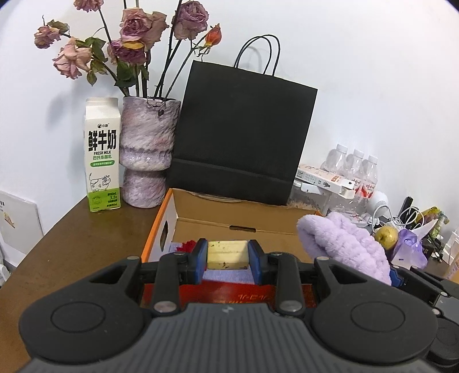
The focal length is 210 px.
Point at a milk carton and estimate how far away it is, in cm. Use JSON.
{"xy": [102, 119], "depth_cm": 33.4}
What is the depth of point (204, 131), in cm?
40.0
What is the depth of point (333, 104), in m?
0.484
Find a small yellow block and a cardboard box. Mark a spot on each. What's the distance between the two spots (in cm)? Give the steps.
Small yellow block: at (223, 254), depth ≈ 13.4 cm
Cardboard box: at (187, 215), depth ≈ 44.0 cm
Gap in the image plane ≈ 8.4 cm
Depth gap = 44.0 - 13.4 = 30.6 cm
Straight-line distance = √(gap in the image plane² + depth gap²) = √(8.4² + 30.6²) = 31.7 cm
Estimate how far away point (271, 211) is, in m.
0.449
